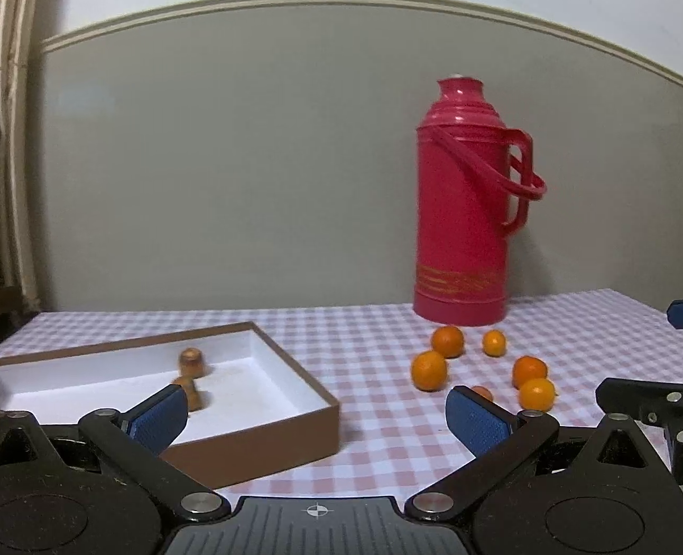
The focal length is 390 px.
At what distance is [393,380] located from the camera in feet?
1.337

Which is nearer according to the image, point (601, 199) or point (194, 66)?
point (194, 66)

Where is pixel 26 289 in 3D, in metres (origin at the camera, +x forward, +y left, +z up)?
(0.580, 0.599, -0.017)

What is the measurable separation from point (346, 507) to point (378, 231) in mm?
633

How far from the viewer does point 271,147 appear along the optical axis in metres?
0.631

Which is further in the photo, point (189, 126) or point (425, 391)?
point (189, 126)

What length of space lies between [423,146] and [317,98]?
204 millimetres

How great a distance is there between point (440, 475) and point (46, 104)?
86.7 centimetres

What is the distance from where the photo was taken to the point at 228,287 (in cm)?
67.5

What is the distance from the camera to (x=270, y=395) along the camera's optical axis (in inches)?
14.72

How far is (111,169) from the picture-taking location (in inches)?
23.93

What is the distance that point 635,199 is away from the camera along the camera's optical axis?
28.09 inches

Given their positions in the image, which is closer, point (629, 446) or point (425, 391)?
point (629, 446)

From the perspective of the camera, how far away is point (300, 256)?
2.214 ft

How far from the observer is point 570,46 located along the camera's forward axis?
0.630 m

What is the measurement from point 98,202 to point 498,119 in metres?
0.689

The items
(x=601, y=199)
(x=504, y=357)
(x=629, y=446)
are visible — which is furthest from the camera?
(x=601, y=199)

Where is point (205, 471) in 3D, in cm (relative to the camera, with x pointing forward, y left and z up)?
(23.2, 9.0, -13.0)

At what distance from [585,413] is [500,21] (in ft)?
2.302

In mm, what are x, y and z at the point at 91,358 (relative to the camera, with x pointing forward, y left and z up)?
(360, 270, -86)

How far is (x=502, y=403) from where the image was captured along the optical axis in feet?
1.152

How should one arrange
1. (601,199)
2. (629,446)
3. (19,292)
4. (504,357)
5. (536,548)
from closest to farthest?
(536,548) < (629,446) < (504,357) < (19,292) < (601,199)

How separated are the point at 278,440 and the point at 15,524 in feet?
0.758
